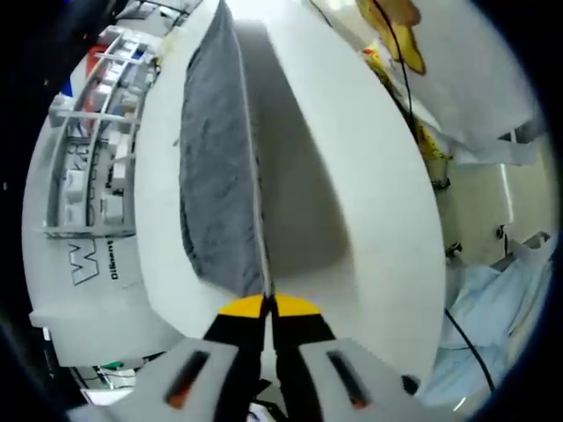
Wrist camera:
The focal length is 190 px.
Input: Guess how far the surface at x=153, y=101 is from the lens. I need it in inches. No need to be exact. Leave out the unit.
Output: 31
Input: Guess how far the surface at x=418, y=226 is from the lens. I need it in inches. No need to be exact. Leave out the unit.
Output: 6
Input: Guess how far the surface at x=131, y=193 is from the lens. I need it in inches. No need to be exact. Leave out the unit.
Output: 68
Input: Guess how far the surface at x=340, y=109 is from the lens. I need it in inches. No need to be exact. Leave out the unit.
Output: 7
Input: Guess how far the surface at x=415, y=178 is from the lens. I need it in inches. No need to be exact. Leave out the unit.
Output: 6
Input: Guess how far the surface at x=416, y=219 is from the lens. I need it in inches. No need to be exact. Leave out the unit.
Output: 6
